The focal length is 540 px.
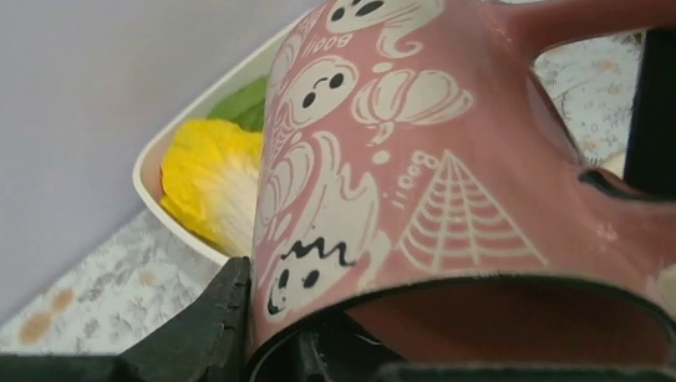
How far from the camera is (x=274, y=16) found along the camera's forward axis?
25.56 inches

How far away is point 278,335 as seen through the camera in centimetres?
9.4

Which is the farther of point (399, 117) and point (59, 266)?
point (59, 266)

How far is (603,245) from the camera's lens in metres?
0.094

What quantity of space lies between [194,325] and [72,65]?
499 mm

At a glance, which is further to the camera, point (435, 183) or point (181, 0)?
point (181, 0)

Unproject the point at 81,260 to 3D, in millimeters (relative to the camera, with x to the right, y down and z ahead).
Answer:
(-300, 82, 593)

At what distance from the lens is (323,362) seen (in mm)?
77

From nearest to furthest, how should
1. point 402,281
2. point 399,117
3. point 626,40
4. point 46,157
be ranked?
point 402,281, point 399,117, point 46,157, point 626,40

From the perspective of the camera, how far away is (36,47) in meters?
0.475

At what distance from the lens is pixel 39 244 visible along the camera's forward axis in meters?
0.555

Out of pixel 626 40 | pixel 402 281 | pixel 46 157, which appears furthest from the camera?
pixel 626 40

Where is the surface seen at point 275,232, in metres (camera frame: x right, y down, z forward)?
(-0.013, 0.009, 0.110)

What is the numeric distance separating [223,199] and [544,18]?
0.373 m

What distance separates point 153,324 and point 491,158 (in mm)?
476

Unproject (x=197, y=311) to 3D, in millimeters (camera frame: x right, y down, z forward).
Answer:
(-27, 23, 98)

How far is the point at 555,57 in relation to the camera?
0.608 metres

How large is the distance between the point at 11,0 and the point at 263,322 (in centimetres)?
48.2

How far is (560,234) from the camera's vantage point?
0.090 m

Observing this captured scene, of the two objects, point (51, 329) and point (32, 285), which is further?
point (32, 285)

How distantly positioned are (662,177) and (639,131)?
1.1cm

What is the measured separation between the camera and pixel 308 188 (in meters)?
0.108

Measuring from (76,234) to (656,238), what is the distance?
601 millimetres
